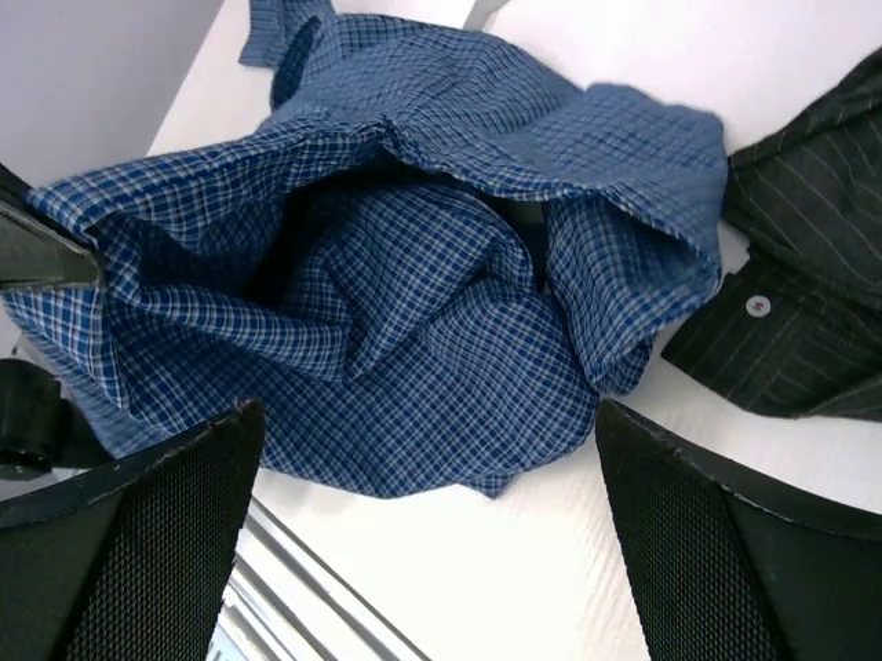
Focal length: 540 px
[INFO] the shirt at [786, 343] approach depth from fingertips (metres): 0.089
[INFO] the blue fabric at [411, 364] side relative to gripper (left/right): left
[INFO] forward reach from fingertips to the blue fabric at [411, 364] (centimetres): 9.2
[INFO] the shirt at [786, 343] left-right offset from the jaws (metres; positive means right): 0.178
